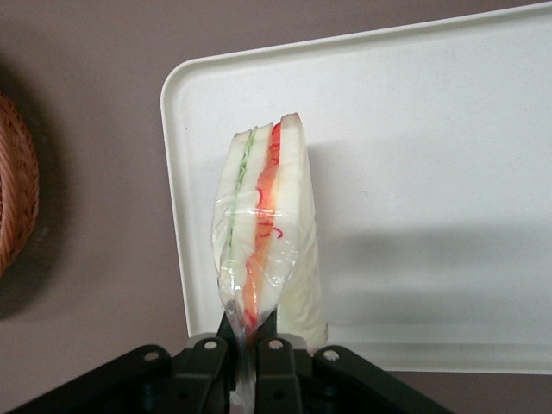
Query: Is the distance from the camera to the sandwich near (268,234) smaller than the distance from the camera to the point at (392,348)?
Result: yes
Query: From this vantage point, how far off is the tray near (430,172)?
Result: 259 mm
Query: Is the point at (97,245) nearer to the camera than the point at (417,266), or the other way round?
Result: the point at (417,266)
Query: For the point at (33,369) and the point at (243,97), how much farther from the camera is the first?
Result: 76 mm
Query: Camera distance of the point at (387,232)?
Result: 270 mm
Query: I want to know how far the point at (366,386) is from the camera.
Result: 94 mm
